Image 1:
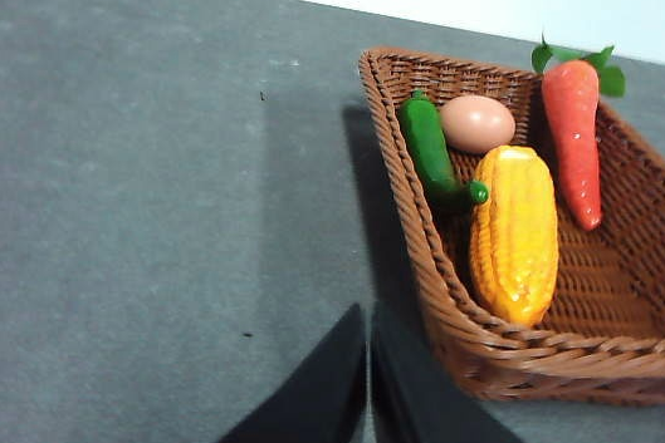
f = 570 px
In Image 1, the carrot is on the right.
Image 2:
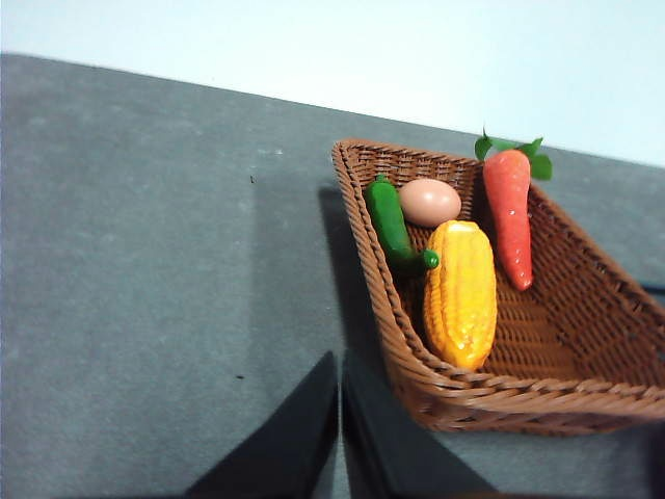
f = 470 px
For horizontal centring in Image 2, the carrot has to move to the left.
